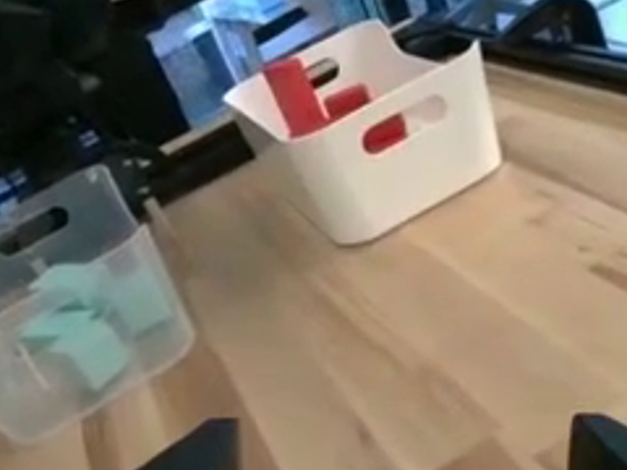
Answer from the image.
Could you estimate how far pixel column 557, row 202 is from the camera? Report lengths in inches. The depth is 19.3 inches.
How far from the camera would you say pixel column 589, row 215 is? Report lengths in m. Somewhere near 0.465 metres.
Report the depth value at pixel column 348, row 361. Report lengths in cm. I'd estimate 43.2 centimetres.
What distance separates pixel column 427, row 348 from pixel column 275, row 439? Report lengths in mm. Approximately 87 millimetres.
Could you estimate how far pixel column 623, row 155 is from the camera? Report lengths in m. Pixel column 623, row 155 sits about 0.509 metres away.
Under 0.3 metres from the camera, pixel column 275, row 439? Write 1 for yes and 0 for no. 0
